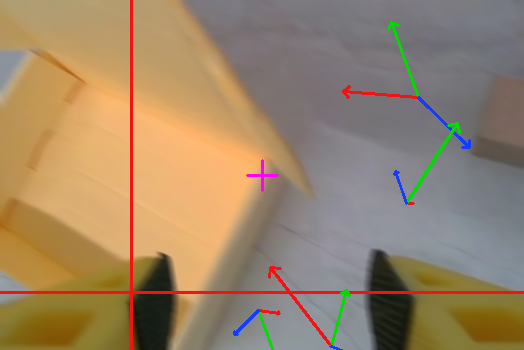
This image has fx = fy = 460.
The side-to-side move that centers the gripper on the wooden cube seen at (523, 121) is 10.5 cm right.
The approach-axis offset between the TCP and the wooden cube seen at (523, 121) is 9.8 cm.
